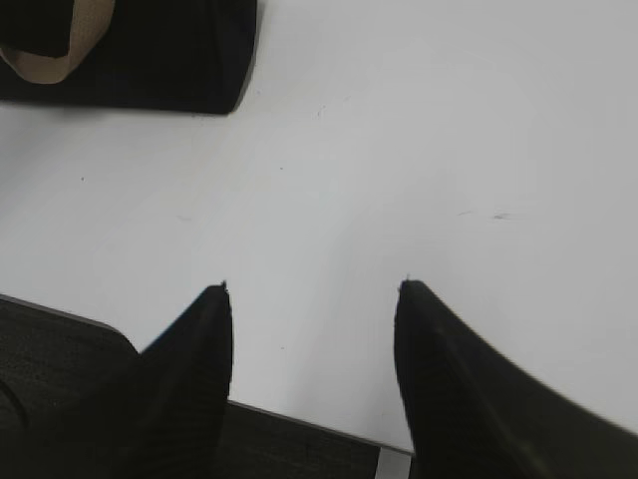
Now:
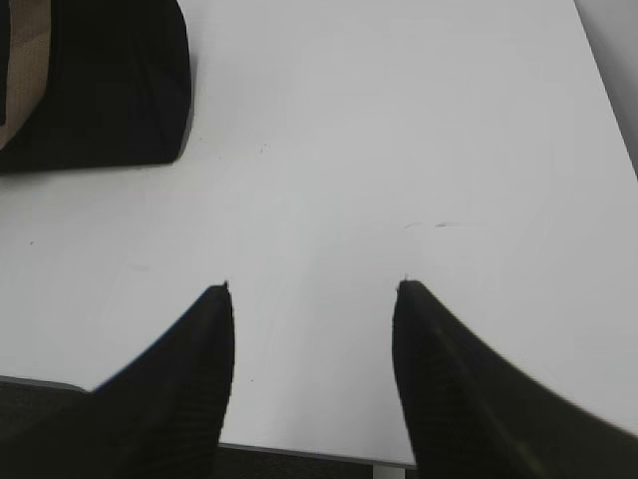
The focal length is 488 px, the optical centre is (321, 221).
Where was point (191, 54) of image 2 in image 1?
[259, 2]
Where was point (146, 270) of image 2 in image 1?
[187, 221]
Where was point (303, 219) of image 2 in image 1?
[351, 191]
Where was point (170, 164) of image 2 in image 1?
[225, 116]
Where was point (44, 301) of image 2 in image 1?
[88, 236]
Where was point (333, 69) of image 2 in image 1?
[406, 33]
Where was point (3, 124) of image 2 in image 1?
[65, 54]
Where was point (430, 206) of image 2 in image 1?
[487, 195]
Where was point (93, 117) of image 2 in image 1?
[154, 58]
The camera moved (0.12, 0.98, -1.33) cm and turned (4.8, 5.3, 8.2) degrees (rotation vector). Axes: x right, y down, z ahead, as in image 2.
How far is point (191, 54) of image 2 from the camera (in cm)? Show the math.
In image 1: (259, 2)
Lens distortion: small
Without the rotation = (259, 2) rotated by (-4.8, -5.3, -8.2) degrees = (188, 60)
Parallax in y = 60 - 54 = 6 px, too small to triangulate
Estimated depth ≈ 50.6 cm
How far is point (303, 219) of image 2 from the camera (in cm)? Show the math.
In image 1: (351, 191)
Lens distortion: small
Without the rotation = (351, 191) rotated by (-4.8, -5.3, -8.2) degrees = (304, 231)
Parallax in y = 231 - 219 = 12 px
Pixels from centre = 231 - 221 = 10 px
Depth = (focal length · move down - pixels from centre · move ahead) / parallax = (488 · 0.98 - 10 · (-1.33)) / 12 = (478.24 - (-13.3)) / 12 = 491.54 / 12 = 41.0 cm
